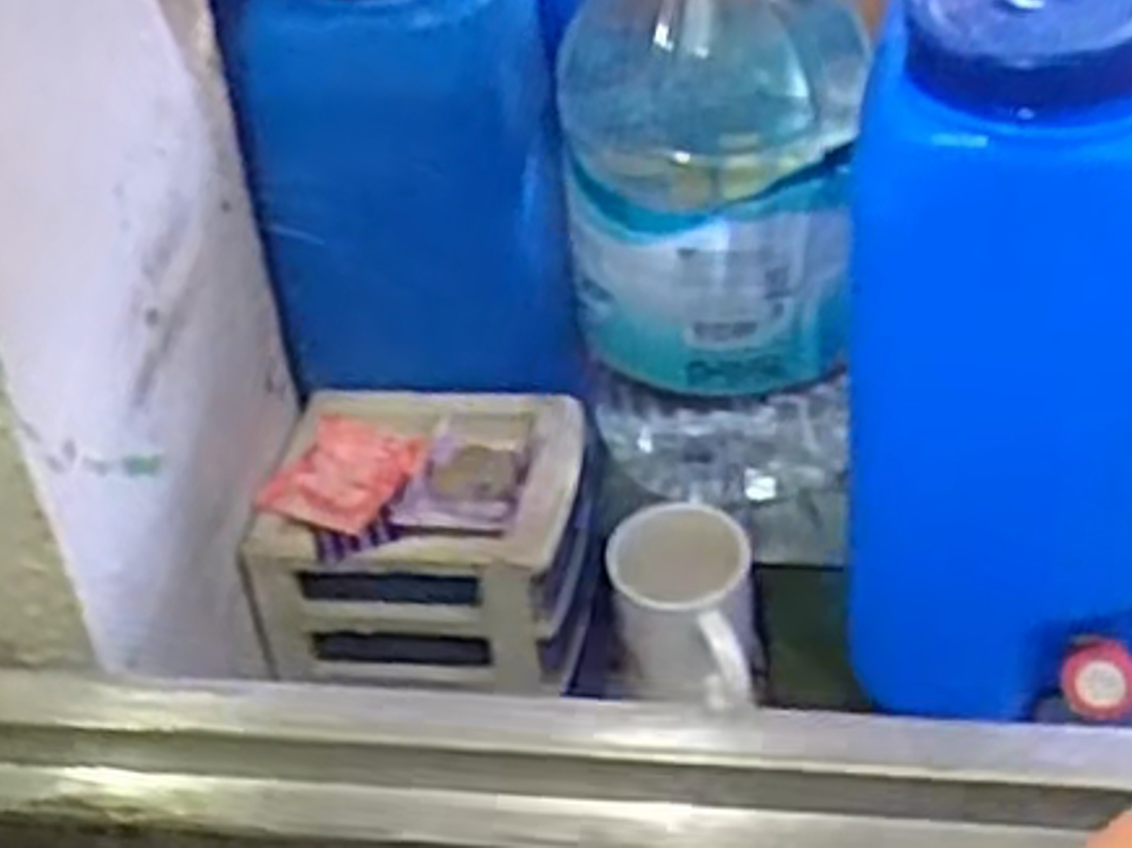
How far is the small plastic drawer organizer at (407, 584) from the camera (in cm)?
92.2
